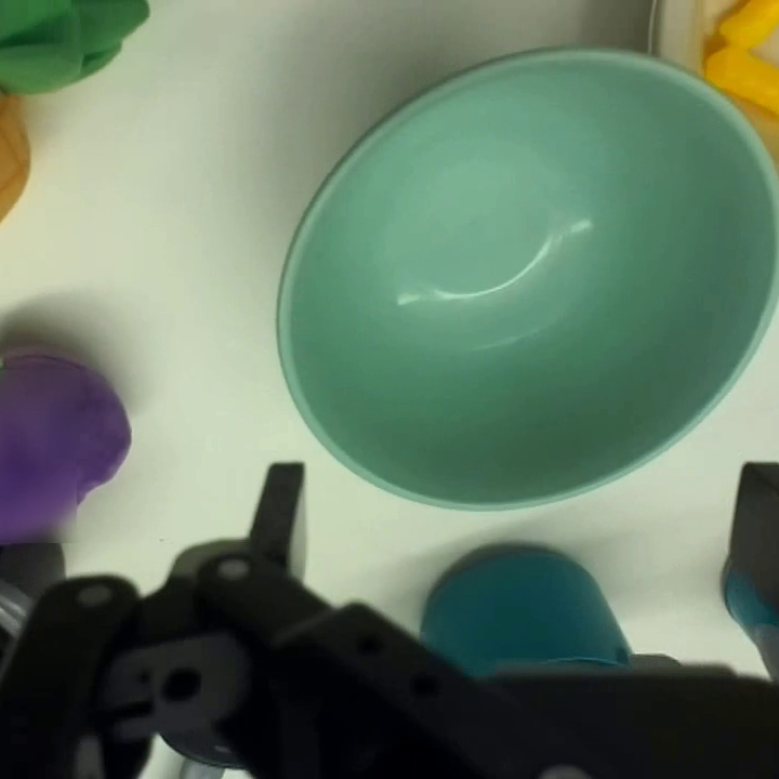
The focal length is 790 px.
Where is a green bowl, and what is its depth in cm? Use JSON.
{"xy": [537, 263], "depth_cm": 33.6}
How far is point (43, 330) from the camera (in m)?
0.34
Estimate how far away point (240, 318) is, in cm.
34.7
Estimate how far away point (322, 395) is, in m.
0.28
